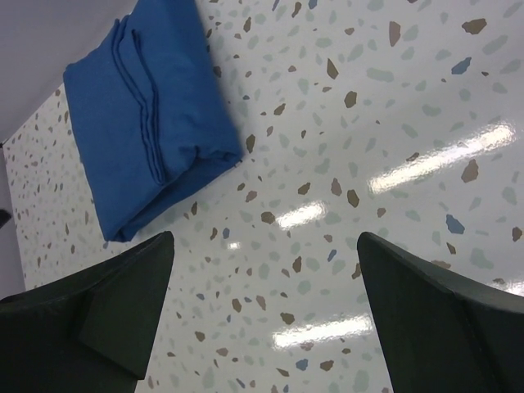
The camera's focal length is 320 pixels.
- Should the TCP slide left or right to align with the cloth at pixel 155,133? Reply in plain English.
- Relative to the end effector, the cloth at pixel 155,133 falls on the left.
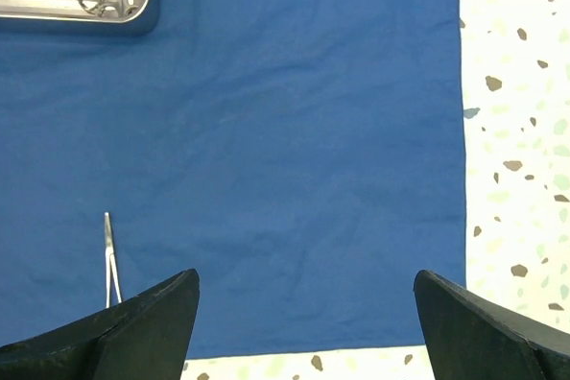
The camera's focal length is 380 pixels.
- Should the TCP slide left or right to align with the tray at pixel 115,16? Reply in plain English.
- Relative to the end effector, the tray at pixel 115,16 falls on the left.
